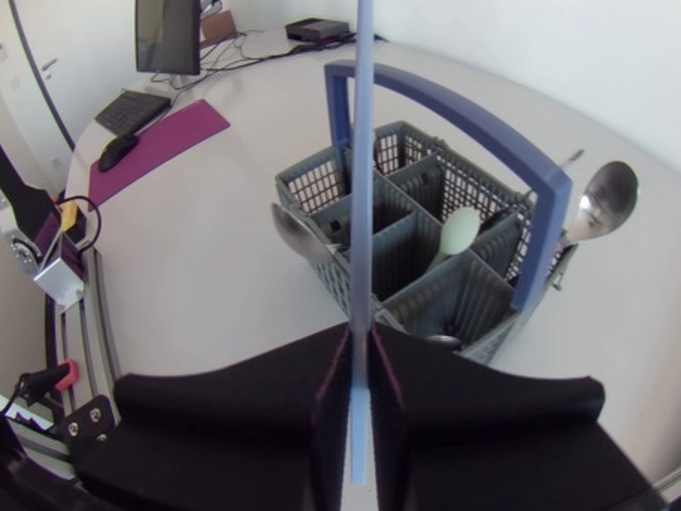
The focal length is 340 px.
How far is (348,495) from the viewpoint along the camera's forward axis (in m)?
0.23

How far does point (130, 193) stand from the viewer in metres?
0.55

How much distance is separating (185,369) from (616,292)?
18.91 inches

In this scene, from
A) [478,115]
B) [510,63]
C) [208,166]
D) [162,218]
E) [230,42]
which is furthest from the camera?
[230,42]

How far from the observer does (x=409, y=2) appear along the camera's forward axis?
72.0cm

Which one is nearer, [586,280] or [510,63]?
[586,280]

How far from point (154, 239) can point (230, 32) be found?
2011mm

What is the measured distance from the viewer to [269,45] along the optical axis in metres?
1.02

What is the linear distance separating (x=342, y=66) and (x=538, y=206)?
17.7cm

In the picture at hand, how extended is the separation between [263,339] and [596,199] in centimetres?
31.8

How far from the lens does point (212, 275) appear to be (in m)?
0.39

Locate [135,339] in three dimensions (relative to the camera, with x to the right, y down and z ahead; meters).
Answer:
(-0.250, 0.104, 0.349)

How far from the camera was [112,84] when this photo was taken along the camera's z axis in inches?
73.57

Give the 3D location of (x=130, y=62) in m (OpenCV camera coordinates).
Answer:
(-1.564, -1.370, 1.827)

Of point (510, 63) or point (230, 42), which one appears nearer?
point (510, 63)

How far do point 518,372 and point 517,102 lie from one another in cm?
54.7

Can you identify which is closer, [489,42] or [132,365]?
[132,365]

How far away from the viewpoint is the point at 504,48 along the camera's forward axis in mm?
596

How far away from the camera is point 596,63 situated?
1.419 feet

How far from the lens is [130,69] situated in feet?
6.12

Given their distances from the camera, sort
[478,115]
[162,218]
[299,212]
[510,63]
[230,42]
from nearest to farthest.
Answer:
[478,115], [299,212], [162,218], [510,63], [230,42]

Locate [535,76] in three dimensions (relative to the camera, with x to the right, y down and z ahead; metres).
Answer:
(0.420, -0.387, 0.575)

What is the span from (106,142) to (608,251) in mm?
1124
